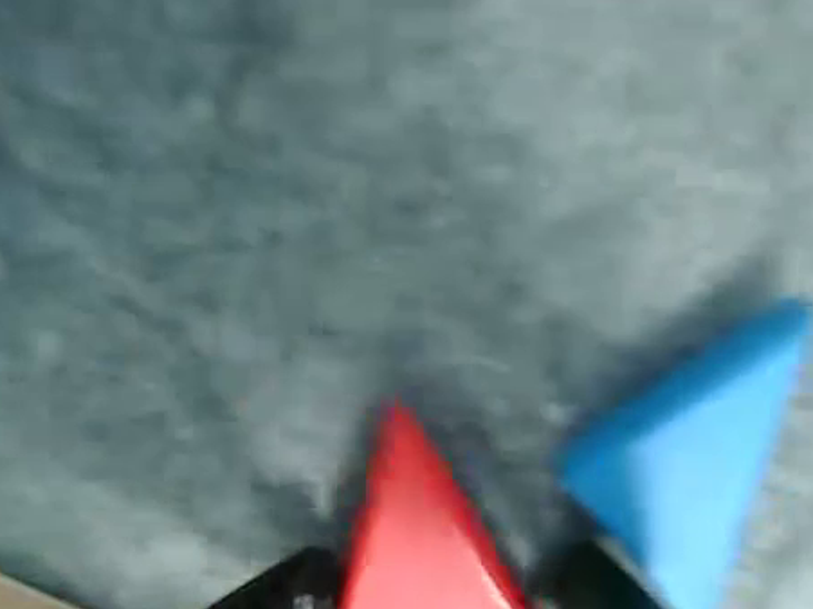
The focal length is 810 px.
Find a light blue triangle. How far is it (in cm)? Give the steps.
Position in the image: (667, 471)
Opposite edges: (605, 417), (764, 471)
Size in the image = sqrt((764 - 605)^2 + (471 - 417)^2) = 168 px
Actual size: about 2.0 cm
Depth = focal length * actual size / size in the image = 810 * 2.0 / 168 = 9.6 cm
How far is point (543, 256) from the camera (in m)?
0.094
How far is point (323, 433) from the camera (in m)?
0.106
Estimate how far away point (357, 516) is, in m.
0.111
